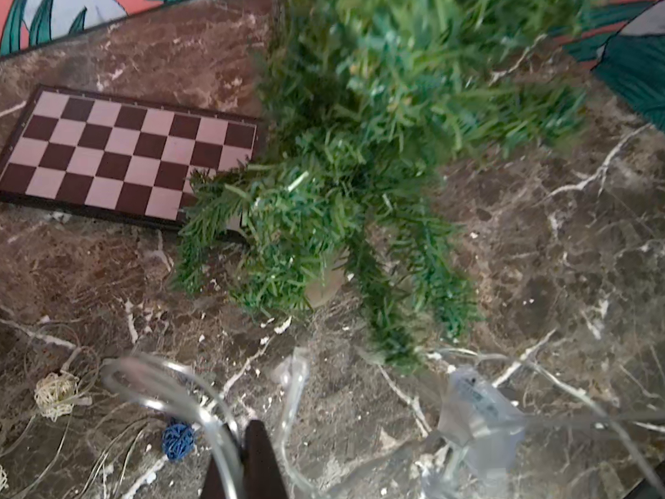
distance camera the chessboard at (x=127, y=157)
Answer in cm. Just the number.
38.3

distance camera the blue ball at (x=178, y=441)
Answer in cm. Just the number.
30.7

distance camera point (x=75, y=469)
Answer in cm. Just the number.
29.8

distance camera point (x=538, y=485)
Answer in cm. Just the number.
39.4

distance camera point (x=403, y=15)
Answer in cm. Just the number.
11.5

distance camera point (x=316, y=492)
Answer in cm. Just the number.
34.3

